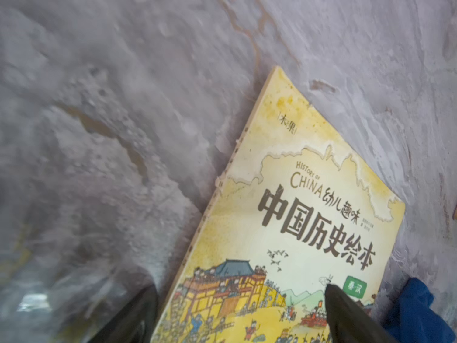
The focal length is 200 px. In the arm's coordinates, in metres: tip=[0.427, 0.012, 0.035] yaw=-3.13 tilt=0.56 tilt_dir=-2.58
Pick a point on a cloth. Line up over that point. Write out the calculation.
Cloth: pixel (414, 325)
Going straight down, the gripper lands at: (224, 271)
Offset right in the image ≈ 0.208 m
Offset up in the image ≈ -0.113 m
Image right, in the arm's axes = (cos(yaw), sin(yaw)) = (cos(-3.13), sin(-3.13)) = (-1.000, -0.012)
Image up, in the arm's axes = (-sin(yaw), cos(yaw)) = (0.012, -1.000)
Move = offset right × image right + offset up × image up = 0.208 × (-1.000, -0.012) + (-0.113) × (0.012, -1.000) = (-0.209, 0.111) m
Target = tip + move = (0.427, 0.012) + (-0.209, 0.111) = (0.218, 0.123) m
Length of the move = √((-0.209)² + 0.111²) = 0.237 m
Already lined up (within 0.02 m)? 0.237 ≥ 0.02, so no
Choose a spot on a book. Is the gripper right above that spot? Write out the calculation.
Book: pixel (300, 222)
Going straight down, the gripper lands at: (224, 271)
Offset right in the image ≈ 0.055 m
Offset up in the image ≈ 0.016 m
Image right, in the arm's axes = (cos(yaw), sin(yaw)) = (cos(-3.13), sin(-3.13)) = (-1.000, -0.012)
Image up, in the arm's axes = (-sin(yaw), cos(yaw)) = (0.012, -1.000)
Move = offset right × image right + offset up × image up = 0.055 × (-1.000, -0.012) + 0.016 × (0.012, -1.000) = (-0.055, -0.017) m
Target = tip + move = (0.427, 0.012) + (-0.055, -0.017) = (0.372, -0.005) m
Length of the move = √((-0.055)² + (-0.017)²) = 0.058 m
Lined up (within 0.02 m)? 0.058 ≥ 0.02, so no
